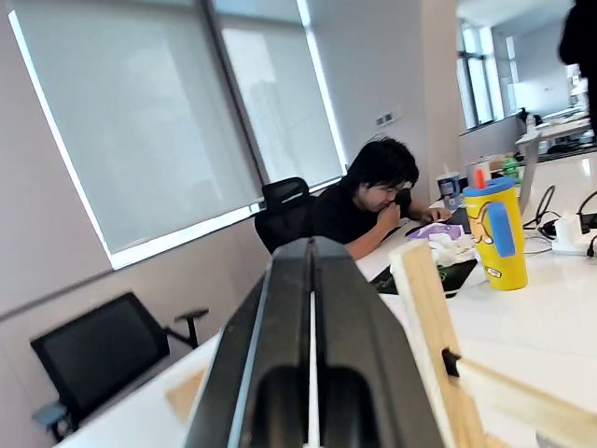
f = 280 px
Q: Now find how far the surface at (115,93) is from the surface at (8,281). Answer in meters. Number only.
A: 1.03
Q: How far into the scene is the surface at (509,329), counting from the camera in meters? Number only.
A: 0.44
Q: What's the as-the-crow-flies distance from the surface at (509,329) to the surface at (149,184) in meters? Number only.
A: 1.73
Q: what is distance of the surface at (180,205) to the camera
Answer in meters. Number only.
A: 1.72
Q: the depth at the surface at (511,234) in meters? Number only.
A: 0.50
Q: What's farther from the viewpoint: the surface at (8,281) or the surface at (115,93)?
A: surface at (115,93)
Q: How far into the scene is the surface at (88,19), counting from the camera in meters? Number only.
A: 1.42
